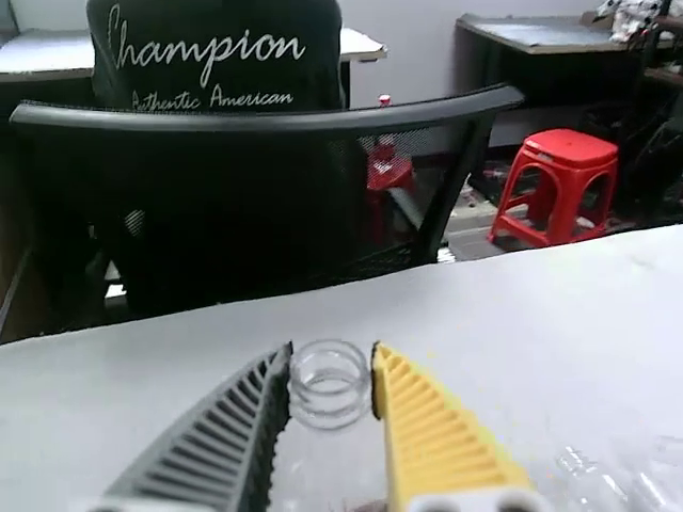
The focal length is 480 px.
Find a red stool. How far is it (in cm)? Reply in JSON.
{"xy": [570, 159], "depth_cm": 151.7}
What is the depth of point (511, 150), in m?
2.269
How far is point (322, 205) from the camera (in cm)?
53.0
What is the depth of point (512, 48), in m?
1.898
